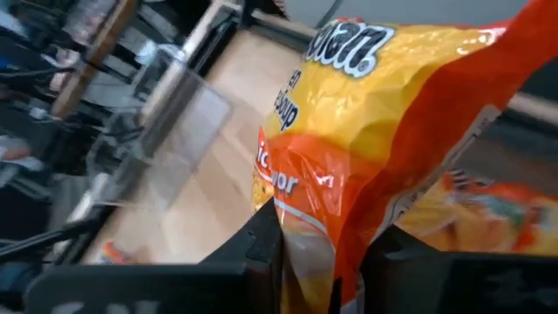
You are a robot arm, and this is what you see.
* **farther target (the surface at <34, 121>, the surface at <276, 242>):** the surface at <34, 121>
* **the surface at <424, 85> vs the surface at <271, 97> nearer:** the surface at <424, 85>
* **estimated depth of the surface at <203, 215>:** 393 mm
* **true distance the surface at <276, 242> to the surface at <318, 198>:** 14 mm
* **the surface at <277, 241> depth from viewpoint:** 67 mm
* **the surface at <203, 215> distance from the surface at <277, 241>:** 348 mm
